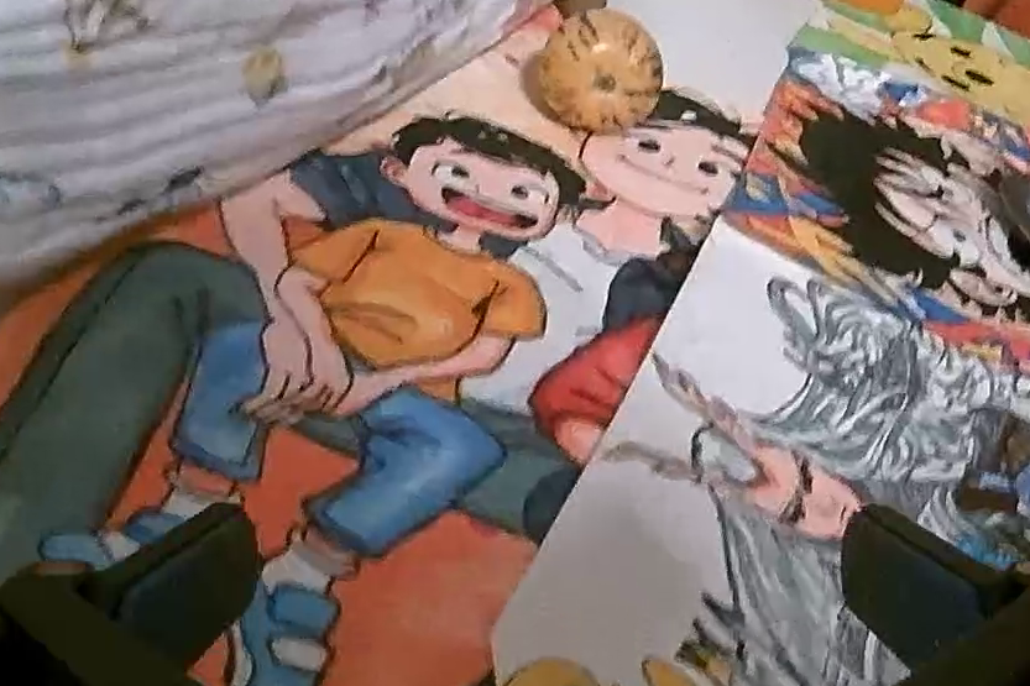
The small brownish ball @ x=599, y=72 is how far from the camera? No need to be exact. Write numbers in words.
thirty-seven centimetres
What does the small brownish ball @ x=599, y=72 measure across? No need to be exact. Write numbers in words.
five centimetres
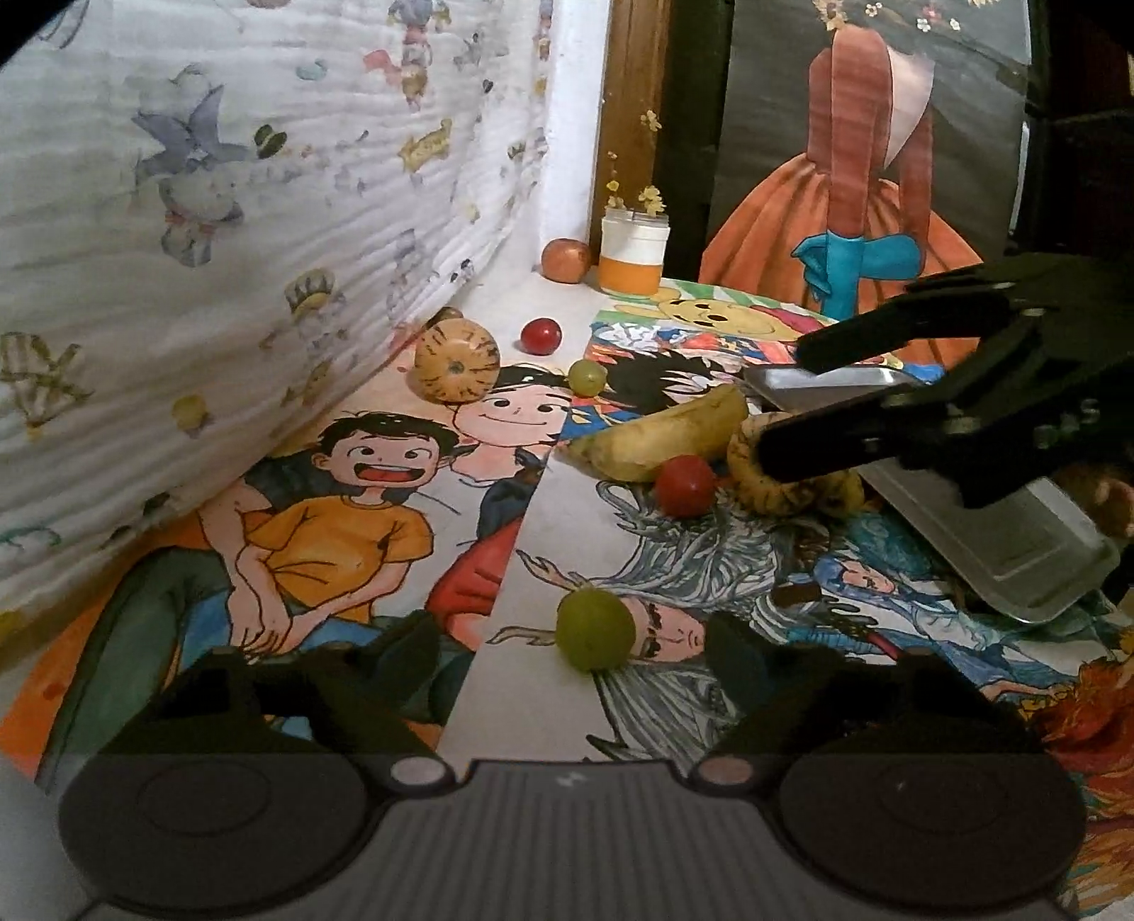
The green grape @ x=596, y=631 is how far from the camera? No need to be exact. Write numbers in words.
sixteen centimetres
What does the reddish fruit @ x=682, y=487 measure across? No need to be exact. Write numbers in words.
three centimetres
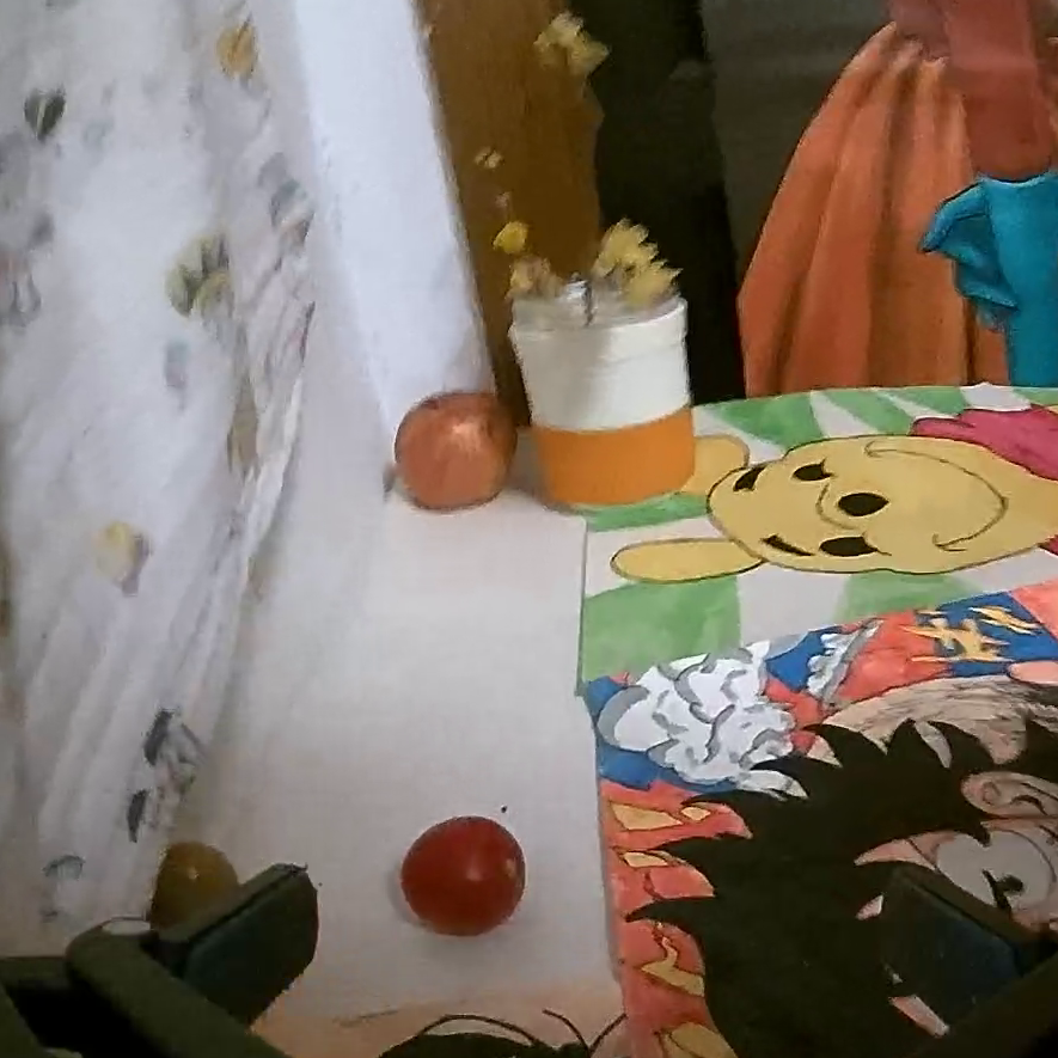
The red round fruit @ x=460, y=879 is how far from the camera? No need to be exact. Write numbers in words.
twenty-one centimetres
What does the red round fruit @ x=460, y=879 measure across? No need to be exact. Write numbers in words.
three centimetres
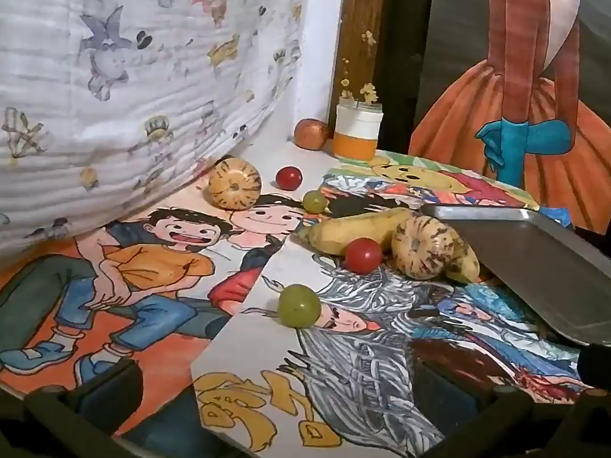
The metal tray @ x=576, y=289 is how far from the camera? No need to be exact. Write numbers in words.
thirty-four centimetres
